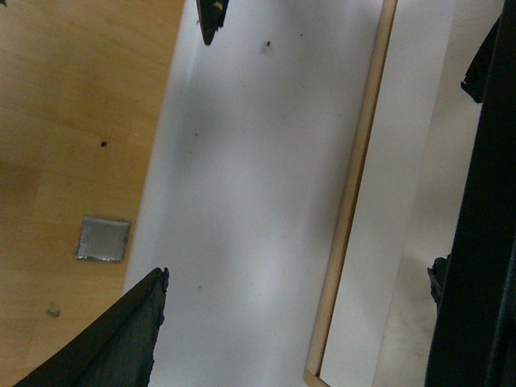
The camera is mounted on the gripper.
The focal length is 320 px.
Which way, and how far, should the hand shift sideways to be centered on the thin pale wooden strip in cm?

With respect to the gripper tips, the lateral displacement of the thin pale wooden strip is 7.0 centimetres to the right.

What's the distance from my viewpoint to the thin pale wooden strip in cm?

The image puts the thin pale wooden strip at a depth of 27.2 centimetres.

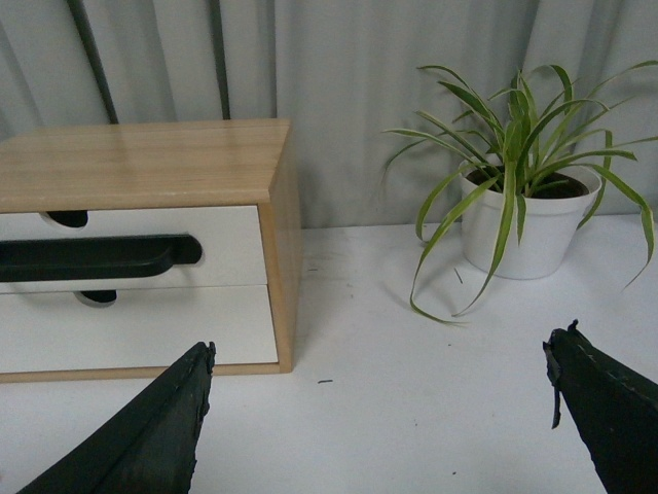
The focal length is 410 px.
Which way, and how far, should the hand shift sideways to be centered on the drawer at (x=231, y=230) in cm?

With respect to the gripper tips, the lateral displacement of the drawer at (x=231, y=230) is 9.0 centimetres to the left.

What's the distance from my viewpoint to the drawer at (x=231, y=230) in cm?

The image puts the drawer at (x=231, y=230) at a depth of 34.1 centimetres.

